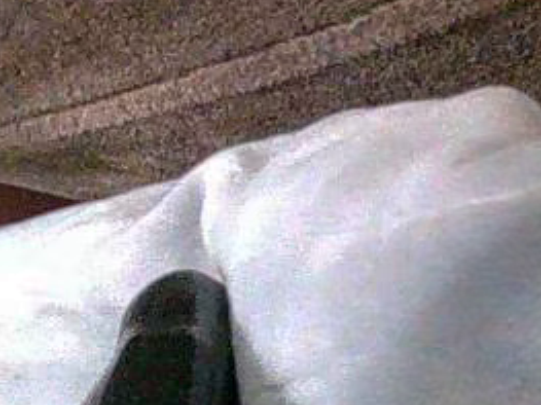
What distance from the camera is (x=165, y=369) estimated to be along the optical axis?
71 millimetres

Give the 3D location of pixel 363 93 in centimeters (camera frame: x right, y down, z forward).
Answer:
(1.4, -1.6, 12.4)

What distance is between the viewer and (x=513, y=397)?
6.1 centimetres

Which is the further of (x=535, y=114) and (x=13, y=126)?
(x=13, y=126)

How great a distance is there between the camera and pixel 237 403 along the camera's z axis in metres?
0.07

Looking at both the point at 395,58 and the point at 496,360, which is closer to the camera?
the point at 496,360

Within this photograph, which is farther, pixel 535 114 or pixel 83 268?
pixel 83 268

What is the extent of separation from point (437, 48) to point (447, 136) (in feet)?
0.12

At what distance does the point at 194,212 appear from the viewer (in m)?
0.12

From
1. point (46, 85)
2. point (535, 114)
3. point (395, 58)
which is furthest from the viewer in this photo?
point (46, 85)

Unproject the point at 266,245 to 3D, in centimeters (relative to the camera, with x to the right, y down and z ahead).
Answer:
(0.0, 0.4, 8.5)

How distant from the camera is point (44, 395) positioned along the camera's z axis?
12.6cm

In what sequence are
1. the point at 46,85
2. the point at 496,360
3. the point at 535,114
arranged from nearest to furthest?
the point at 496,360
the point at 535,114
the point at 46,85

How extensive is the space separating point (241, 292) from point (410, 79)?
5.0 cm

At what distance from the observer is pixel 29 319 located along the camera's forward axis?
135mm

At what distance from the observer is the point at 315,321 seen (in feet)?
0.23

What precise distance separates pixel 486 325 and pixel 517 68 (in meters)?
0.07

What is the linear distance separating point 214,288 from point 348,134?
0.03 meters

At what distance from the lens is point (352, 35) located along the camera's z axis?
0.11 metres

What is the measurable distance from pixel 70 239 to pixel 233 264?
6.0cm

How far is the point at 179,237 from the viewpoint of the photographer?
4.81 inches

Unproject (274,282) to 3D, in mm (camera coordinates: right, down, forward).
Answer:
(0, 8, 79)
